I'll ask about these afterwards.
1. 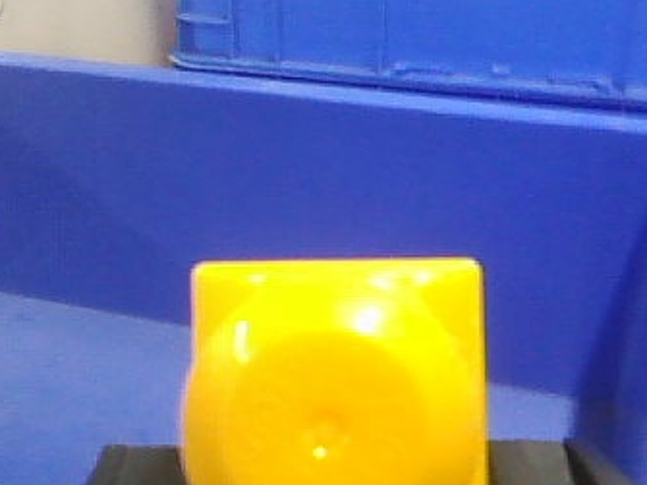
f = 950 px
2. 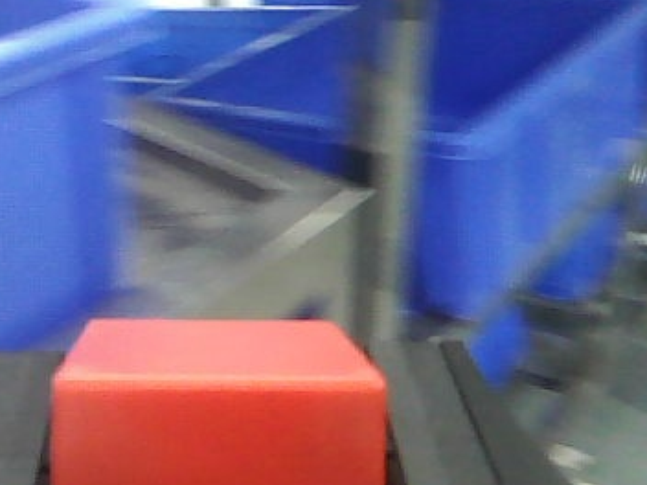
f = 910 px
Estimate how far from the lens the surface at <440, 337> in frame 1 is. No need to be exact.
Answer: Somewhere near 3 inches.
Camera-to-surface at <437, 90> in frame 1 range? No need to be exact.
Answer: It's about 22 inches away.
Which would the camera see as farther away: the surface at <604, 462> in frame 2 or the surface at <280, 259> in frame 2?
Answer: The surface at <604, 462> in frame 2 is further.
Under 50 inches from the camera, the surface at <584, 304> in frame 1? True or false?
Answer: True.
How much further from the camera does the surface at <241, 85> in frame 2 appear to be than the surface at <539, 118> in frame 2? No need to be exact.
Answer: 8 inches more distance.
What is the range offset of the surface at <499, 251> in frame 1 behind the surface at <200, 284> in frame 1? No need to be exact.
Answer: Something like 17 inches.
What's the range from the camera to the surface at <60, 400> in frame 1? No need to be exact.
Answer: It's 22 inches away.
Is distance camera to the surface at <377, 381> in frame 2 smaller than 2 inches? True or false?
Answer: False.
